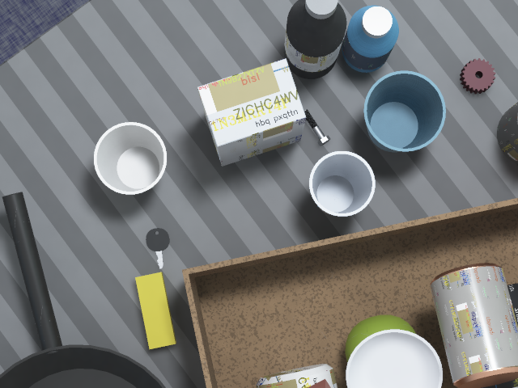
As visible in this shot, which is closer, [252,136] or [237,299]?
[252,136]

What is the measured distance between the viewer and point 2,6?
206.7 centimetres

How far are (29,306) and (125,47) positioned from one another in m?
0.31

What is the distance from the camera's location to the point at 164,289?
1289 millimetres

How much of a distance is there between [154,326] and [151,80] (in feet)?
0.90

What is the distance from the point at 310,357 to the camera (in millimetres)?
1296

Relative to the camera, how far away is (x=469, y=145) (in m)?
1.32

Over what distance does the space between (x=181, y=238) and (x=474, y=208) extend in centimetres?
32.5

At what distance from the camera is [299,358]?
51.04 inches

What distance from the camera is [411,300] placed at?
130.3cm

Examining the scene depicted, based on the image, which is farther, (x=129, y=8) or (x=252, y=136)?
(x=129, y=8)

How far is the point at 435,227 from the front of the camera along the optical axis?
4.300 ft

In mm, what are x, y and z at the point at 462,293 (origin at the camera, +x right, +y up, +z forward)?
(197, -97, 1156)

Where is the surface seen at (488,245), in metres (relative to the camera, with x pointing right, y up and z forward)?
(0.252, -0.056, 1.309)

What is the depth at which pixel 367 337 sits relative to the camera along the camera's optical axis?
1.20 metres

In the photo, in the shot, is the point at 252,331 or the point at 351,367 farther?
the point at 252,331

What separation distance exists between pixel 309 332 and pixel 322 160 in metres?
0.20
